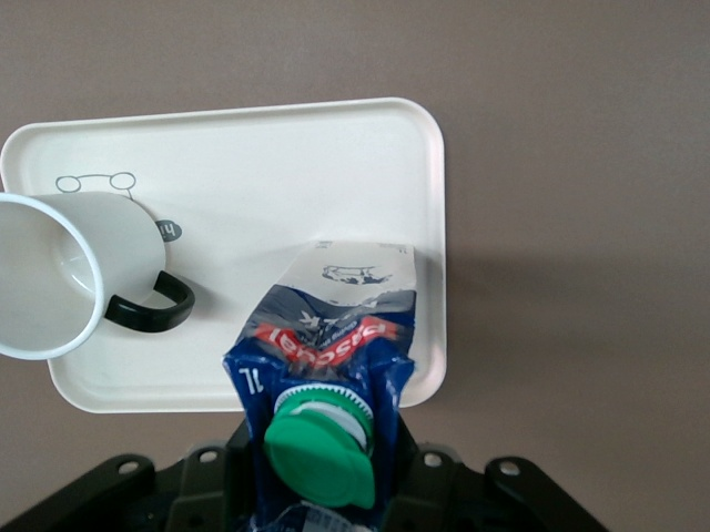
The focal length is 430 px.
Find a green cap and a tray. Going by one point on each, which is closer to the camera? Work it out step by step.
Green cap: pixel (318, 432), depth ≈ 10.9 cm
Tray: pixel (240, 185), depth ≈ 30.3 cm
Depths: 10.9 < 30.3
Closer: green cap
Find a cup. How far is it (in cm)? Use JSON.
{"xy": [78, 270], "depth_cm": 31.7}
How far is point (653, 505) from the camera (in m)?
0.34
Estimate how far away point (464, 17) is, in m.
0.27
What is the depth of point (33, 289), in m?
0.29
